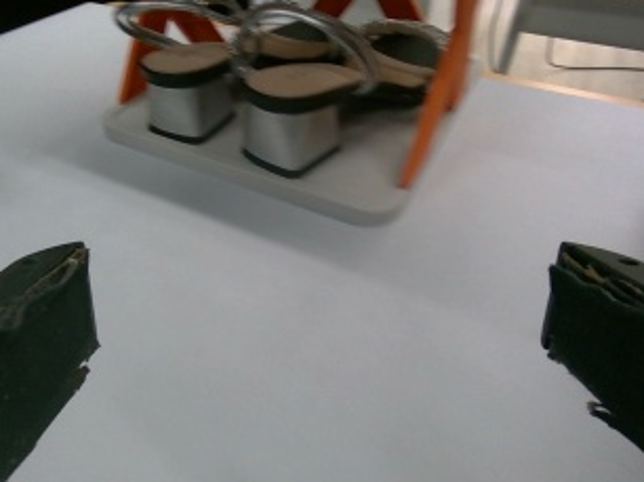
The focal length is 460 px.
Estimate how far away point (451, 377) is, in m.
0.199
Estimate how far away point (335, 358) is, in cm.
20.8
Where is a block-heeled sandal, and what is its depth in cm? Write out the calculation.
Position in the image: (295, 93)
Opposite edges: (254, 161), (327, 16)
Size in pixels = sqrt((327 - 254)^2 + (161 - 16)^2) = 162 px
Real size ≈ 9.5 cm
Depth = focal length * real size / size in pixels = 460 * 9.5 / 162 = 27.0 cm
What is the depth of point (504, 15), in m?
1.728
